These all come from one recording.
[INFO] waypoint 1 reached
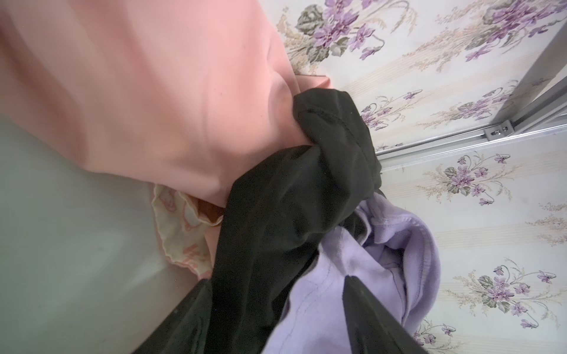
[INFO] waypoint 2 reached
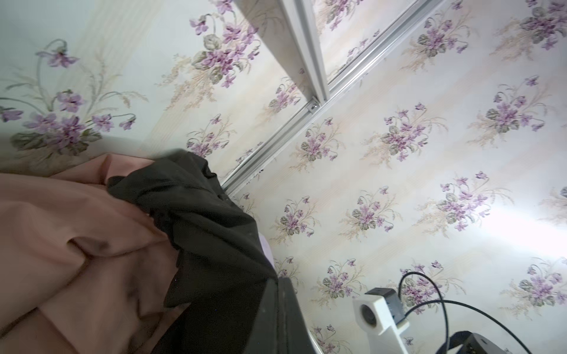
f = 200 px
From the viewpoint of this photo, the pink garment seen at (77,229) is 0.209 m away.
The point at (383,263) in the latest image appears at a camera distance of 0.549 m.
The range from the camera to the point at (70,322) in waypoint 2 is 0.181 m.
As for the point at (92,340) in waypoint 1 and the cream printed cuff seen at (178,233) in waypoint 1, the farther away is the cream printed cuff seen at (178,233) in waypoint 1.
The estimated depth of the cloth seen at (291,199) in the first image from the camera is 0.116 m.
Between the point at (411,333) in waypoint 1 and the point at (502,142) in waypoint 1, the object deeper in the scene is the point at (502,142) in waypoint 1.
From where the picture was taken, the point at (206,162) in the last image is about 0.453 m away.
